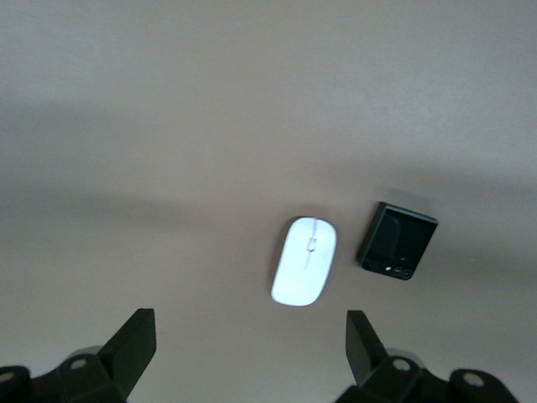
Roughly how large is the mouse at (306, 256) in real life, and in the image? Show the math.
Physical size ≈ 10.8 cm
Opposite edges: (293, 305), (317, 218)
Size in pixels = √((317 − 293)² + (305 − 218)²) = 90 px
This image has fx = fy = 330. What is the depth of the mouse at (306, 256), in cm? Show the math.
Distance from the camera = focal length × physical size ÷ size in pixels = 330 × 10.8 ÷ 90 = 39.6 cm
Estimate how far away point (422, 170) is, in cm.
37.2
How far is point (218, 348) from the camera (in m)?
0.411
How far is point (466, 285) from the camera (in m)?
0.423
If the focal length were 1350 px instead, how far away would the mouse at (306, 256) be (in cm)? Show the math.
Distance from the camera = focal length × physical size ÷ size in pixels = 1350 × 10.8 ÷ 90 = 162.0 cm
